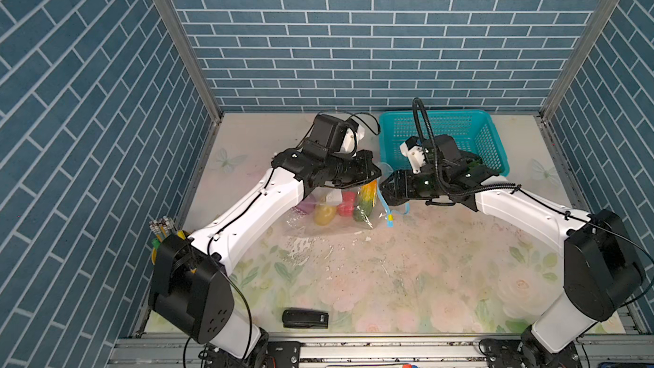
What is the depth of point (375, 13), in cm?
97.2
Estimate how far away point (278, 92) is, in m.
1.20
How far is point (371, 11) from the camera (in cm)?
97.1
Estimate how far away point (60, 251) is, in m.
0.63
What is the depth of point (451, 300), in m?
0.84
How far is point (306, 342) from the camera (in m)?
0.79
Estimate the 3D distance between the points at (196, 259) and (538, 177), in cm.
97.3
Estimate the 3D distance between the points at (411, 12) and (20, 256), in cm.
97.1
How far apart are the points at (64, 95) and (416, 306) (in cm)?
84.9
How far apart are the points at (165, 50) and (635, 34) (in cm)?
124.6
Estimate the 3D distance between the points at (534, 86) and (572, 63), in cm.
13.6
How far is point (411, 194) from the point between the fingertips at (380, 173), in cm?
8.7
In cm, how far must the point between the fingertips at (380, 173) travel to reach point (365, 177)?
11.1
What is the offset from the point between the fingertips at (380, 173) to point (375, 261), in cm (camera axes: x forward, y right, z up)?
8.9, -1.0, -23.5
